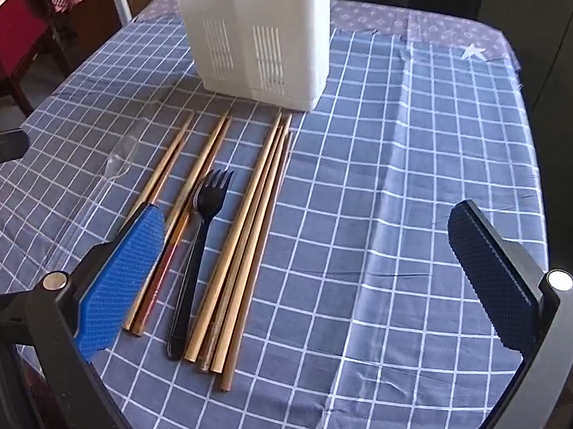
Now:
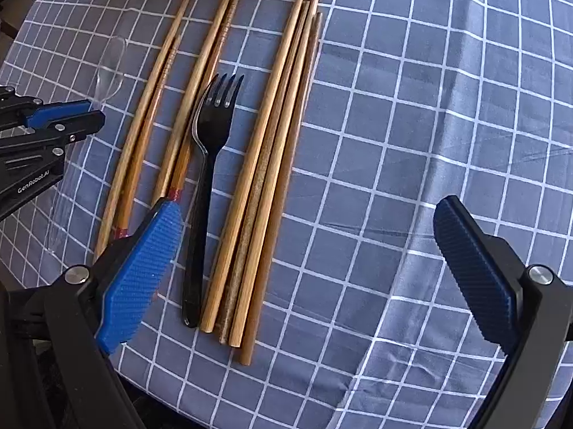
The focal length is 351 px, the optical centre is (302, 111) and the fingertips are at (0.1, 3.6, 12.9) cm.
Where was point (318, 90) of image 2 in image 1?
[288, 182]
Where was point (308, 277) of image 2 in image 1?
[282, 311]
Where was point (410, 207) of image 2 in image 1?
[360, 254]
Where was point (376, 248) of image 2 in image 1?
[337, 285]
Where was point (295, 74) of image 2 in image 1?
[272, 170]
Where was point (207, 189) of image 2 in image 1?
[200, 247]
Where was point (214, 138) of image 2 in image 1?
[209, 210]
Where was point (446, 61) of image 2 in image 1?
[380, 161]
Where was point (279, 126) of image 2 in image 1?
[260, 203]
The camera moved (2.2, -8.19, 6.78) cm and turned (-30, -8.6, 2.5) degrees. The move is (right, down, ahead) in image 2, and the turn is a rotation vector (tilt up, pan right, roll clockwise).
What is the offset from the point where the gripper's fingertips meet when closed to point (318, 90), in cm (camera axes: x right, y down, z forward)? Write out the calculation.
Same point in image 1: (288, 182)
Lens distortion: small
Corrected for the turn = (288, 182) rotated by (30, 8.6, -2.5) degrees = (342, -8)
Disparity in y = -8 - 90 = -98 px
Pixels from centre = -8 - 111 = -119 px
Depth = (focal length × move down - pixels from centre × move ahead) / disparity = (351 × (-8.19) - (-119) × 6.78) / (-98) = (-2874.69 - (-806.82)) / (-98) = -2067.87 / (-98) = 21.1 cm
Right of the camera = (x - centre x) × depth / focal length = (318 - 302) × 21.1 / 351 = 1.0 cm
Down from the camera = (y - centre y) × depth / focal length = (90 - 111) × 21.1 / 351 = -1.3 cm
Offset = (right, down, depth) - fingertips = (1.0, -1.3, 21.1) - (0.1, 3.6, 12.9) = (0.9, -4.9, 8.2) cm
If I closed now, would that point be between the fingertips? no
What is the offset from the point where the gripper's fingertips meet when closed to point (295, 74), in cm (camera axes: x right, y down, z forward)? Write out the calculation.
Same point in image 1: (272, 170)
Lens distortion: small
Corrected for the turn = (272, 170) rotated by (30, 8.6, -2.5) degrees = (324, -20)
Disparity in y = -20 - 74 = -94 px
Pixels from centre = -20 - 111 = -131 px
Depth = (focal length × move down - pixels from centre × move ahead) / disparity = (351 × (-8.19) - (-131) × 6.78) / (-94) = (-2874.69 - (-888.18)) / (-94) = -1986.51 / (-94) = 21.1 cm
Right of the camera = (x - centre x) × depth / focal length = (295 - 302) × 21.1 / 351 = -0.4 cm
Down from the camera = (y - centre y) × depth / focal length = (74 - 111) × 21.1 / 351 = -2.2 cm
Offset = (right, down, depth) - fingertips = (-0.4, -2.2, 21.1) - (0.1, 3.6, 12.9) = (-0.5, -5.8, 8.2) cm
If I closed now, would that point be between the fingertips? no
